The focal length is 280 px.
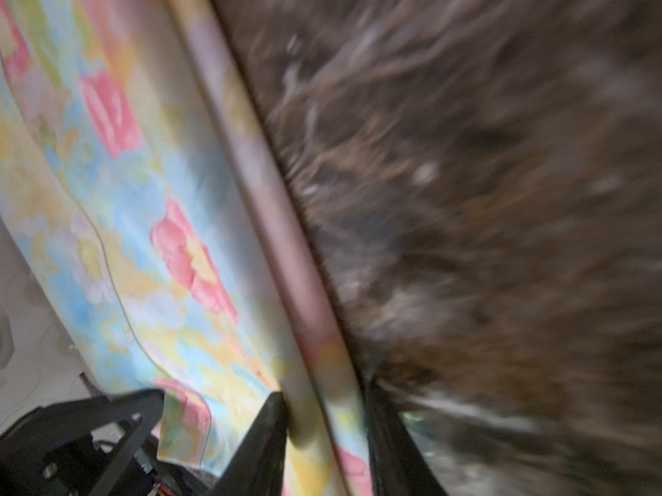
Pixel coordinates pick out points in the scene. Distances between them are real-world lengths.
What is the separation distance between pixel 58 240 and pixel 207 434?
0.486 ft

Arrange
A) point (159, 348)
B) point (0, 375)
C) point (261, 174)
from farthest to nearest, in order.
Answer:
1. point (0, 375)
2. point (159, 348)
3. point (261, 174)

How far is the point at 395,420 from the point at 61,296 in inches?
10.21

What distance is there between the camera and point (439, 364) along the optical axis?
7.7cm

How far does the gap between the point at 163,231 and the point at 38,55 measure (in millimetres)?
81

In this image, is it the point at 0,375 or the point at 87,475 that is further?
the point at 0,375

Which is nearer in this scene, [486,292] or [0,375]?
[486,292]

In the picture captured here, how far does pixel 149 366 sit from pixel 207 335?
91 mm

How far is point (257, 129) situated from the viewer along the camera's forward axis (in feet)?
0.259

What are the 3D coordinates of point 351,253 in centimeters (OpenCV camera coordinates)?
(0.6, 0.2, 7.9)

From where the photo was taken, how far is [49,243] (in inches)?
7.28

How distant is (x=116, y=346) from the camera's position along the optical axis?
0.192 metres

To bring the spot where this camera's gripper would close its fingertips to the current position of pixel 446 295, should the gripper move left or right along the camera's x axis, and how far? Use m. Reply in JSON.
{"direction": "right", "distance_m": 0.029}

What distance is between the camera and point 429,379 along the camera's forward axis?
8.1 cm

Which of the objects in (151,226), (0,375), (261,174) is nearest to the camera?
(261,174)

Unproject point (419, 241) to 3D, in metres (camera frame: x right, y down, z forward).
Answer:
(0.021, -0.001, 0.067)

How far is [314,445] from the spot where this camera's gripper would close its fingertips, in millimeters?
15

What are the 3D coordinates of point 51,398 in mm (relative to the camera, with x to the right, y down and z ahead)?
(-556, 279, 542)

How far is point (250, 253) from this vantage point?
86 mm

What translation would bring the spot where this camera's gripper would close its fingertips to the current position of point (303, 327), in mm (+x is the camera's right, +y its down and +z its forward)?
(-8, -26, -5)

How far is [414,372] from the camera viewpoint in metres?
0.083

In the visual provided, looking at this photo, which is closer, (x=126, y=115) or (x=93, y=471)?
(x=126, y=115)

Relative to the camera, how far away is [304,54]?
65mm

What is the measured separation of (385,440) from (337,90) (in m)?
0.081

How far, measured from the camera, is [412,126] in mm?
58

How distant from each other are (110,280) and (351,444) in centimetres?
14.8

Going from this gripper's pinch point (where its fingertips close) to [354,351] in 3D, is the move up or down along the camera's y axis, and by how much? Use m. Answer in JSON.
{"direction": "up", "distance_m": 0.018}
